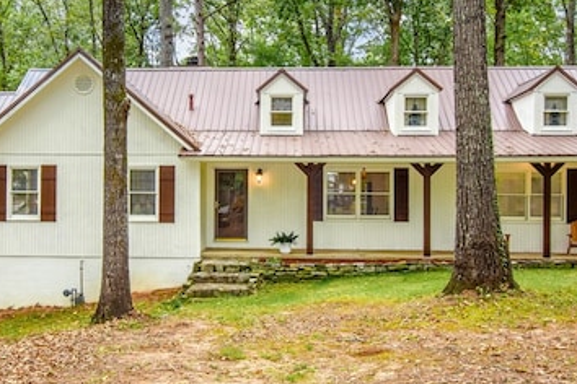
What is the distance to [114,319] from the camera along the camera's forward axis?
9259 millimetres

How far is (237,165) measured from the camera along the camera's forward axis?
14.6m

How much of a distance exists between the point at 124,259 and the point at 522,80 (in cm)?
1327

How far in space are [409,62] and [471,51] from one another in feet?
63.9

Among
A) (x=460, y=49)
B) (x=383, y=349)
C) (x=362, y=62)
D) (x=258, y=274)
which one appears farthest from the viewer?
(x=362, y=62)

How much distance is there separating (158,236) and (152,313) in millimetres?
3104

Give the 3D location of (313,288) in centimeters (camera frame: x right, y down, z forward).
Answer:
(52, 212, 1205)

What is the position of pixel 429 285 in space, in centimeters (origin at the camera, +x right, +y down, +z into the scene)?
(278, 187, 1125)

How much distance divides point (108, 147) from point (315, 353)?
504 cm

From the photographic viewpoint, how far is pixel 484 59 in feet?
30.0

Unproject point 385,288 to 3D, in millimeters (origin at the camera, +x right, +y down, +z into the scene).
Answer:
(1919, 1948, 11257)

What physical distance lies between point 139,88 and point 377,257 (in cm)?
886

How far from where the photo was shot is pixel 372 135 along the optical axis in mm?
15020

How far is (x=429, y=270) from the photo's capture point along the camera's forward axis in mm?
13477

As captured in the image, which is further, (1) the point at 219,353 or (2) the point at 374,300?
(2) the point at 374,300

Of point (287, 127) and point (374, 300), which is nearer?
point (374, 300)

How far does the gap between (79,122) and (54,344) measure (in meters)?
6.71

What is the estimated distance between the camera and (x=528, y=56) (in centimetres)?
3008

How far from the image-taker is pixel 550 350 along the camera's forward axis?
6.34m

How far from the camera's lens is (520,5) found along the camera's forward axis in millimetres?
23552

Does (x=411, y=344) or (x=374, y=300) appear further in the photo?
(x=374, y=300)

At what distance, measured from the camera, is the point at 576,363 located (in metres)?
5.84

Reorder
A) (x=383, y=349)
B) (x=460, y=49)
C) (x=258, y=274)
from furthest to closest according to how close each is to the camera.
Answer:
1. (x=258, y=274)
2. (x=460, y=49)
3. (x=383, y=349)
